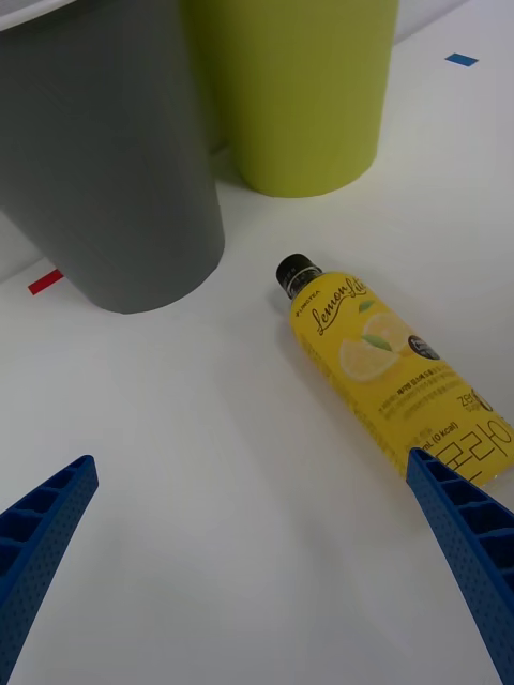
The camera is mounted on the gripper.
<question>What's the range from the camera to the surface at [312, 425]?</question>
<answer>29.4 centimeters</answer>
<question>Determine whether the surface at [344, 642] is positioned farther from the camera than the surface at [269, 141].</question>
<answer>no</answer>
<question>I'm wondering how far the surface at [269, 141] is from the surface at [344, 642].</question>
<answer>38.7 centimeters</answer>
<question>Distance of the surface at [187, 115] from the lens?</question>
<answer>29.7 centimeters</answer>
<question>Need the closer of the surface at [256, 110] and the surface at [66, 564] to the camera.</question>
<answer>the surface at [66, 564]</answer>
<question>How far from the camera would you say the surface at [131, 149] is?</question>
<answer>26.7 centimeters</answer>
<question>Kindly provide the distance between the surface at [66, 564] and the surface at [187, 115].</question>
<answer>31.6 centimeters</answer>
